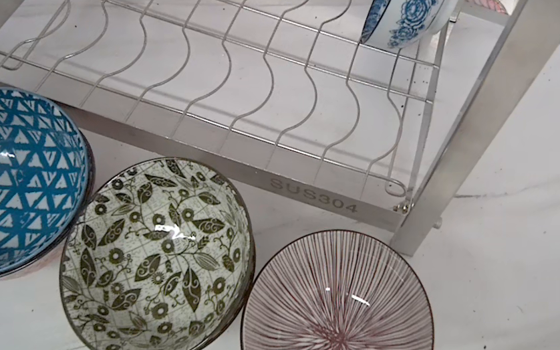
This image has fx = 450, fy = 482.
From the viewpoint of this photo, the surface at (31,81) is 0.434 metres away.
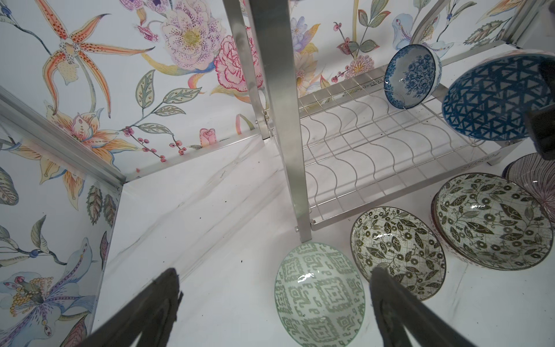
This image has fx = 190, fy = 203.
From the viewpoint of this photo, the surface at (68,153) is 0.438 metres away.
